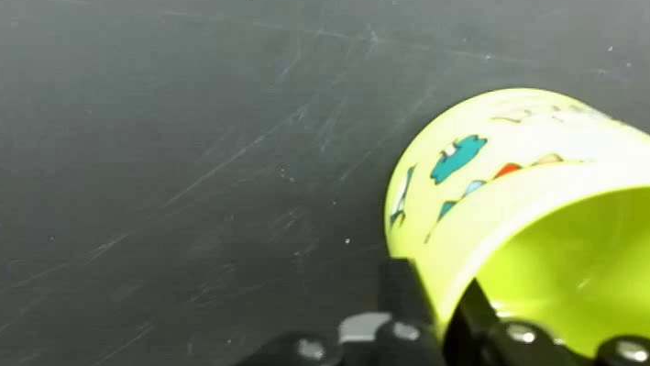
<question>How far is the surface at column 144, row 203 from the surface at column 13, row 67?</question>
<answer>6.0 cm</answer>
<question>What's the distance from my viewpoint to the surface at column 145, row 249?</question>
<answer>23.7 cm</answer>
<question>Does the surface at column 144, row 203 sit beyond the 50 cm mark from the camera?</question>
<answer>No</answer>
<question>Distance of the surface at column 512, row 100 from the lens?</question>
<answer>20.6 cm</answer>
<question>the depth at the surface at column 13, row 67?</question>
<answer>21.6 cm</answer>
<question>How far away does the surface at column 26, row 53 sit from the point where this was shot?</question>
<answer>21.5 cm</answer>
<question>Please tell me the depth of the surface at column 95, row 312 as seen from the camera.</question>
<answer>24.4 cm</answer>
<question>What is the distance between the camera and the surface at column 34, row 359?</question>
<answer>25.0 cm</answer>
